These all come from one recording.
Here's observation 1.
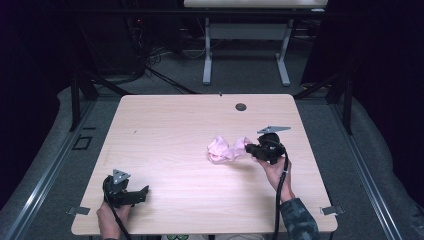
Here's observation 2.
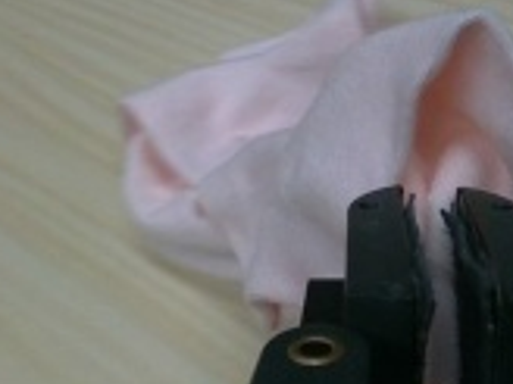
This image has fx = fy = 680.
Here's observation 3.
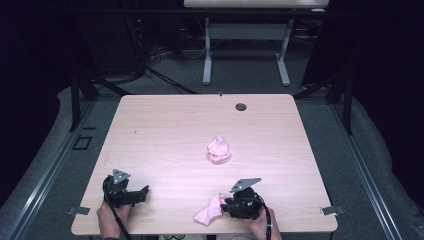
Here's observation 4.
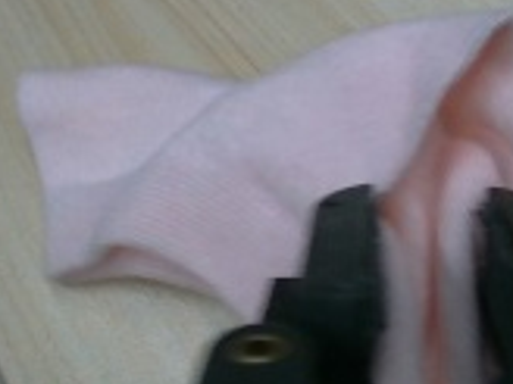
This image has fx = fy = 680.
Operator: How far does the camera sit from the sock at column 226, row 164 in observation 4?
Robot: Roughly 11.1 cm.
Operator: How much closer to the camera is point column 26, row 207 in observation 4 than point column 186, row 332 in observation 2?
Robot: 4.8 cm.
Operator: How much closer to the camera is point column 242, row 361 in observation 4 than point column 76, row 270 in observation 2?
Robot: 16.4 cm.
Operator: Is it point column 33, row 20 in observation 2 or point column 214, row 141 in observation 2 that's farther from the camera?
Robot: Point column 33, row 20 in observation 2.
